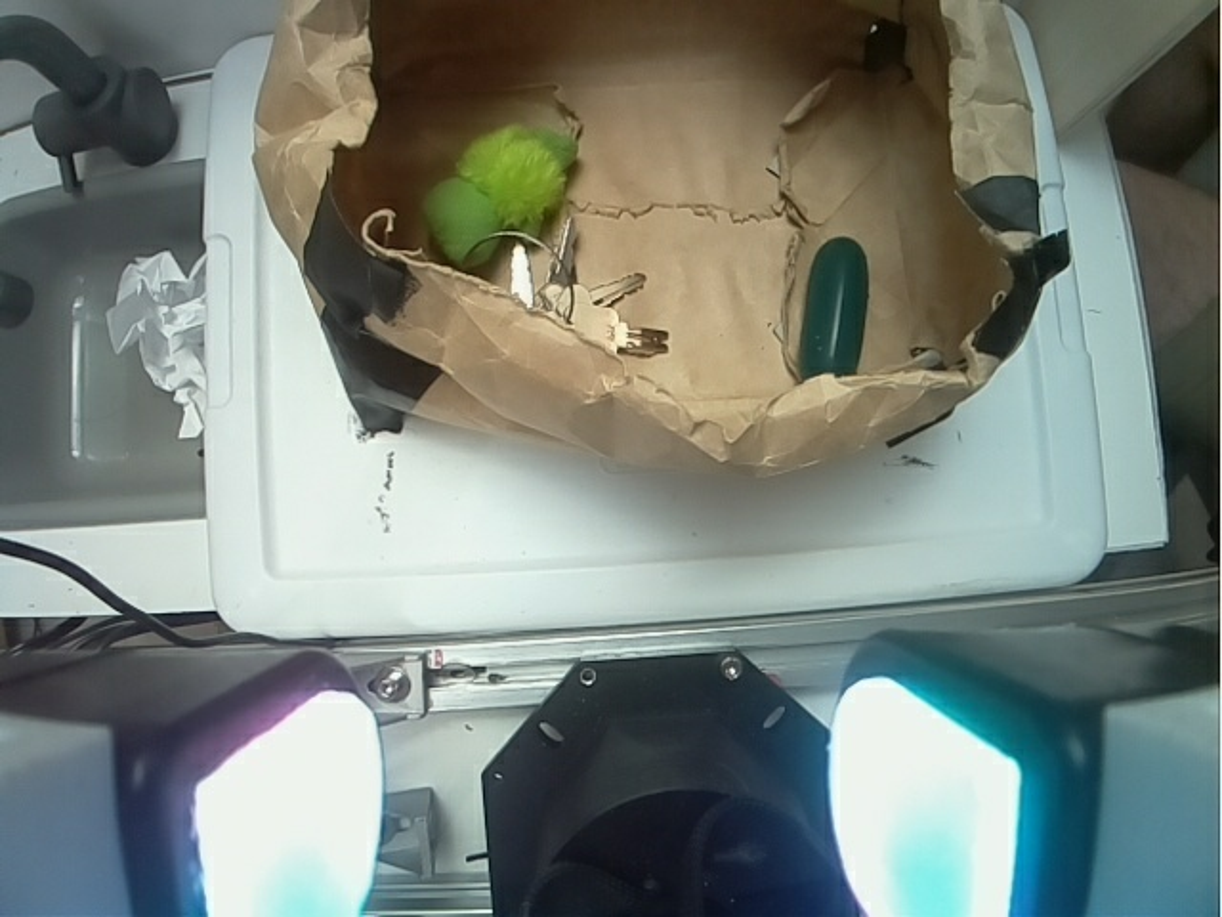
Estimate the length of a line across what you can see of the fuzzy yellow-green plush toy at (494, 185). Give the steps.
True size ≈ 4.3 cm
Endpoints: (462, 157), (541, 226)
Size in the image = √((541 - 462)² + (226 - 157)²) = 105 px
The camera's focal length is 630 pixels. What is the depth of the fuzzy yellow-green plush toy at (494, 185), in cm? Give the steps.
Depth = focal length × true size / size in the image = 630 × 4.3 / 105 = 25.8 cm
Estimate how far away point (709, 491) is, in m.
0.28
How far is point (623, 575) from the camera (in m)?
0.28
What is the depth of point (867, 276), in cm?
27.0
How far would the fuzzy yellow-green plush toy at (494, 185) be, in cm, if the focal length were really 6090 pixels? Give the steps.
Depth = focal length × true size / size in the image = 6090 × 4.3 / 105 = 249.4 cm
